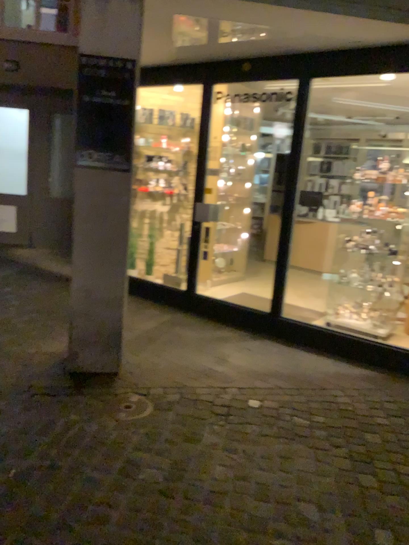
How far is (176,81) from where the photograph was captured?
4395mm

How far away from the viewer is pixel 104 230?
9.59 ft

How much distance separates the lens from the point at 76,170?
2854 millimetres

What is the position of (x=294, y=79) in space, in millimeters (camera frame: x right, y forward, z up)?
(753, 3811, 1567)

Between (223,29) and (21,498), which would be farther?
(223,29)

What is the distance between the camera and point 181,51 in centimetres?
394

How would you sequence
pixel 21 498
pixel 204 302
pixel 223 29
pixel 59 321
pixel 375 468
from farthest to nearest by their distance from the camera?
pixel 204 302, pixel 59 321, pixel 223 29, pixel 375 468, pixel 21 498

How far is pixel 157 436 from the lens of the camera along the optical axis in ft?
7.82

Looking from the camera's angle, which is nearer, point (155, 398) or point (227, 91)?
point (155, 398)

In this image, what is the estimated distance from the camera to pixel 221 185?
4414mm

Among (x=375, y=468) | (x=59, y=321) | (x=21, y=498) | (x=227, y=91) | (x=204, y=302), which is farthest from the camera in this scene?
(x=204, y=302)

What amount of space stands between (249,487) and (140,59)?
12.2ft

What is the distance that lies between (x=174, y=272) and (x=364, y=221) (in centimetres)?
201

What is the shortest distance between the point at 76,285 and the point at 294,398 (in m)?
1.58

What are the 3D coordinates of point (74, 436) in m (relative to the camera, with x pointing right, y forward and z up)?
(-0.66, 2.32, -0.86)

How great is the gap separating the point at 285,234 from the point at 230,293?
2.98 feet

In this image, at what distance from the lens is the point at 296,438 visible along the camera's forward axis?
2.47m

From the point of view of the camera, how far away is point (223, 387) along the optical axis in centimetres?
299

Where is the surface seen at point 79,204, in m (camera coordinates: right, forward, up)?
(-0.79, 2.90, 0.39)

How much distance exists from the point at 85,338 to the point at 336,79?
2866mm

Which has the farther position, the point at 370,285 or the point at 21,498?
the point at 370,285

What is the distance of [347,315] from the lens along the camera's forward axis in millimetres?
4430

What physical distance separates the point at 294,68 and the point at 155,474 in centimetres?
325
